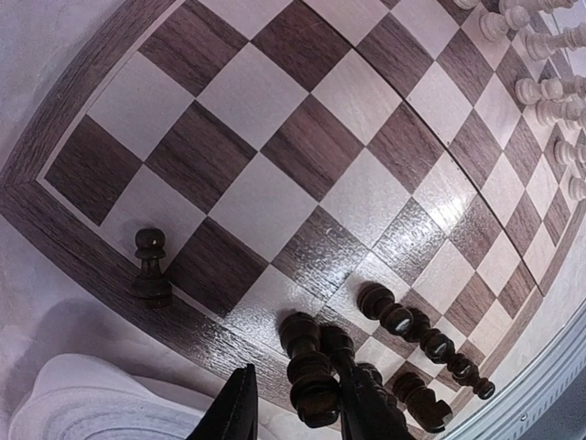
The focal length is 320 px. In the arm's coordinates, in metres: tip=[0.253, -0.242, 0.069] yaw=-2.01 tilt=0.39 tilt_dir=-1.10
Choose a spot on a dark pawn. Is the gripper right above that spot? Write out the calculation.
Dark pawn: at (151, 289)
Where the gripper would land: (297, 380)
Error right in the image: about -0.046 m
Error up in the image: about 0.027 m
Image right, in the arm's axes = (cos(yaw), sin(yaw)) = (cos(-2.01), sin(-2.01)) = (-0.425, -0.905)
Image up, in the arm's axes = (-sin(yaw), cos(yaw)) = (0.905, -0.425)
Move = error right * image right + error up * image up = -0.046 * (-0.425, -0.905) + 0.027 * (0.905, -0.425) = (0.044, 0.030) m
New position = tip + move = (0.253, -0.242) + (0.044, 0.030) = (0.297, -0.212) m
Distance to move = sqrt(0.044^2 + 0.030^2) = 0.053 m
Lined up (within 0.02 m)? 0.053 >= 0.02, so no
